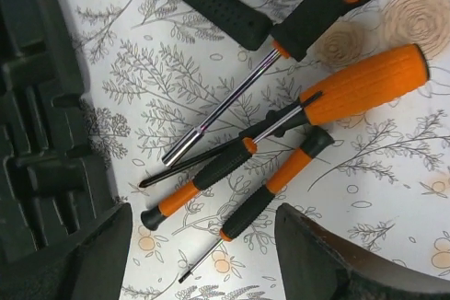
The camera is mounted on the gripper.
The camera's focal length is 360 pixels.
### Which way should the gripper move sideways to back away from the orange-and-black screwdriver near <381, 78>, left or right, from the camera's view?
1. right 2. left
2.

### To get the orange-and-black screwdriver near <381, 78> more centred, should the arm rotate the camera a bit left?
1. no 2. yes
1.

